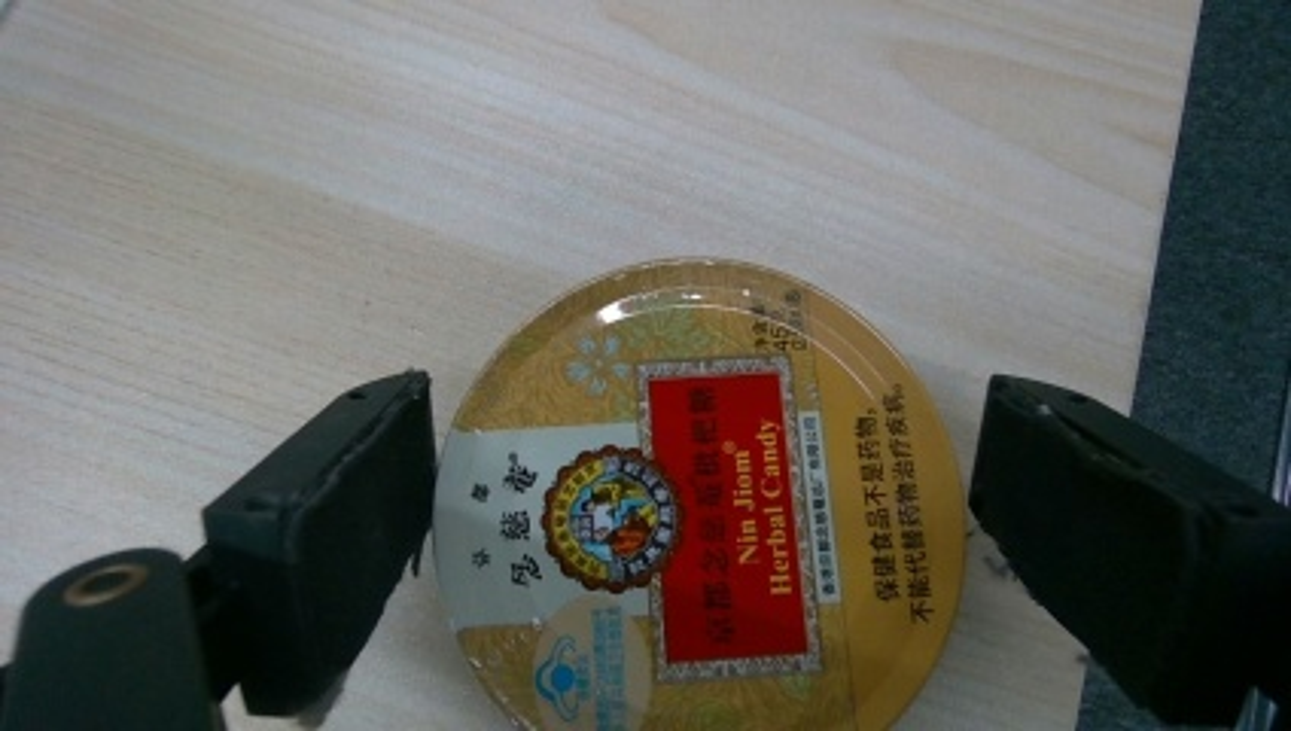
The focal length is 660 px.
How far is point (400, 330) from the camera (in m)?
0.12
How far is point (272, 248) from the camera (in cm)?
11.8
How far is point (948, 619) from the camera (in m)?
0.08
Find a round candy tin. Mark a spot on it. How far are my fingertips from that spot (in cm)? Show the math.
Where the fingertips would meet: at (696, 403), depth ≈ 11.2 cm
Round candy tin: at (701, 497), depth ≈ 8.7 cm
Ahead = object depth - fingertip depth = 8.7 - 11.2 = -2.5 cm
Right of the fingertips ≈ -0.1 cm
Down from the fingertips ≈ 1.1 cm
Distance = √(ahead² + right² + down²) = √((-2.5)² + (-0.1)² + 1.1²) = 2.7 cm
